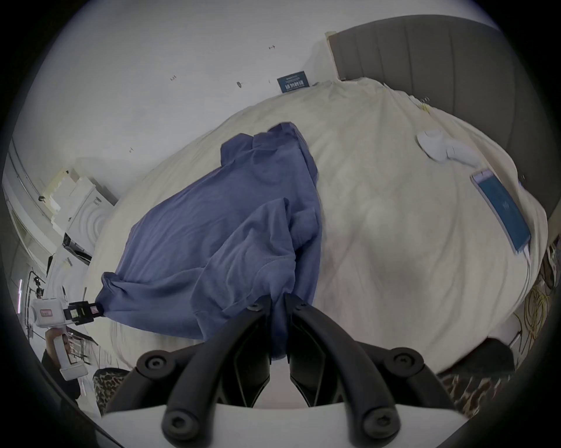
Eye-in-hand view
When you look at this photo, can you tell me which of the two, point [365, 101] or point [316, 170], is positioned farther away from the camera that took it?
Point [365, 101]
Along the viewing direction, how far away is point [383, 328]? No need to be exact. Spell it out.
Five inches
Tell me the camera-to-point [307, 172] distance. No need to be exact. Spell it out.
Nine inches
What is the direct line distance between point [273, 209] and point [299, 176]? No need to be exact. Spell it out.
Three inches
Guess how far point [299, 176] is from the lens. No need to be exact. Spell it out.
Ten inches
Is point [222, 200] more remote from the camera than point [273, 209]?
Yep
